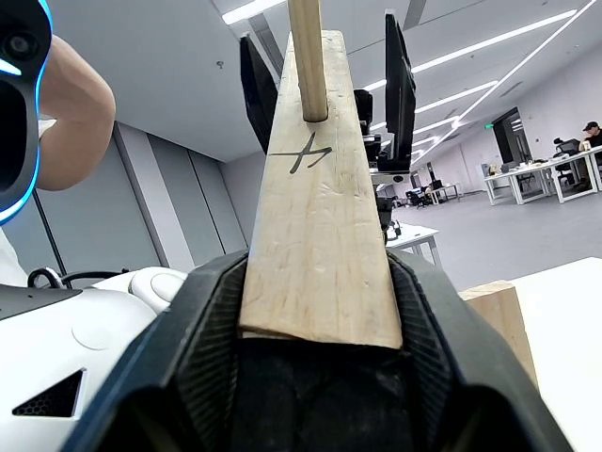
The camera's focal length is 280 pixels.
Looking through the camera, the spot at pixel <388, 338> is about 7cm away.
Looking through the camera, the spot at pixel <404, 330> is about 7cm away.
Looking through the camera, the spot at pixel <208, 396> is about 6cm away.
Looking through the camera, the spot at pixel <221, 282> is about 7cm away.
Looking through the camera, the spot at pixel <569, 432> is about 32cm away.
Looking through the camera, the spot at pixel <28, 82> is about 14cm away.
